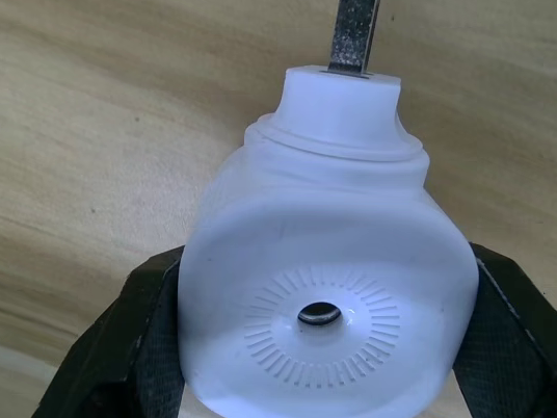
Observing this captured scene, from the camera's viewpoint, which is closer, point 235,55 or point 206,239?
point 206,239

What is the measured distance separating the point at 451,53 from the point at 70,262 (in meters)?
0.132

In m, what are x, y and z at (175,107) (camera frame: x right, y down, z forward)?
(-0.029, -0.028, 0.113)

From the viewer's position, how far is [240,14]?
0.102 m

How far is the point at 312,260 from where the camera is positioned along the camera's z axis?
73 mm

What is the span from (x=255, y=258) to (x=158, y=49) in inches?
2.68

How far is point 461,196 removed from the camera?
0.114 m

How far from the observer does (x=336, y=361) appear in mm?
82

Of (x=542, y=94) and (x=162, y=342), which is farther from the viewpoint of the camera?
(x=542, y=94)

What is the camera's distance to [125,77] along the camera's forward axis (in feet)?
0.365

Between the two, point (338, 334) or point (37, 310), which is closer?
point (338, 334)

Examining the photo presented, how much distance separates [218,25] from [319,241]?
0.066 meters

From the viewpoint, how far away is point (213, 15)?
0.338 feet

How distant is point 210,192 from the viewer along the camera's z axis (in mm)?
86

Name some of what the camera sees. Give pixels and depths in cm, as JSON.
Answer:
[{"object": "metal plug prong", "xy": [353, 25], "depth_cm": 7.5}, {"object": "heater", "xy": [329, 294], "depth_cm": 7.7}]

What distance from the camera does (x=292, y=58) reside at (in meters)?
0.104

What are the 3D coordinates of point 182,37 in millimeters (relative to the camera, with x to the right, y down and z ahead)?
(-25, -45, 106)
